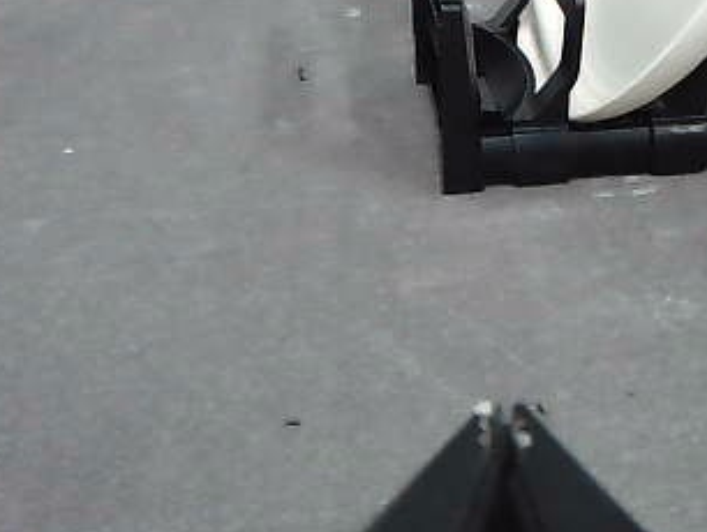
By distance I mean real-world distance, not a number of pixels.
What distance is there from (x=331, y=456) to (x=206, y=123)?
21.7 centimetres

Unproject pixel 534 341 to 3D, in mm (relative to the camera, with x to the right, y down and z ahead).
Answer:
(59, 25, 337)

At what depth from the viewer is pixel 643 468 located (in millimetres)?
287

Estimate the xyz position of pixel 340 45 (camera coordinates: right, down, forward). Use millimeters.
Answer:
(-7, -114, 545)

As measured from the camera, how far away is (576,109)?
1.375 feet

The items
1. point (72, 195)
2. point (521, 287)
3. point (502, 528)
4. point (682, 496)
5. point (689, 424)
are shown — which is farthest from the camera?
point (72, 195)

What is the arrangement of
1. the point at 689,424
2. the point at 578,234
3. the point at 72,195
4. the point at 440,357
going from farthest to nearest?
1. the point at 72,195
2. the point at 578,234
3. the point at 440,357
4. the point at 689,424

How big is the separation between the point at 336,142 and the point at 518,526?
0.361 meters

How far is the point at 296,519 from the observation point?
11.18 inches

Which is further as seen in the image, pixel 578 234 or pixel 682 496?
pixel 578 234

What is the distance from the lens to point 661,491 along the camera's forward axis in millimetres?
280

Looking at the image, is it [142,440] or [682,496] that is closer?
[682,496]

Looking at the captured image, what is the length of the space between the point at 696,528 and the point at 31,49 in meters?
0.418

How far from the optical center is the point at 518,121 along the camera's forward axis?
420 mm

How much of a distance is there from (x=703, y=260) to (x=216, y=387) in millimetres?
175

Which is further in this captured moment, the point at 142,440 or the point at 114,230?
the point at 114,230

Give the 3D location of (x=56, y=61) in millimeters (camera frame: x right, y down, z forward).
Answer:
(-143, -101, 538)

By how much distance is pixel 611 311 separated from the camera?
0.346 metres

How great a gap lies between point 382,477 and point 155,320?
0.105 m

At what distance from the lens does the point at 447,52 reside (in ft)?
1.297

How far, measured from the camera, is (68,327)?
359 mm

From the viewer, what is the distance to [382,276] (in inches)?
14.65

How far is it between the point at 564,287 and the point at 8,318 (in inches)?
7.26
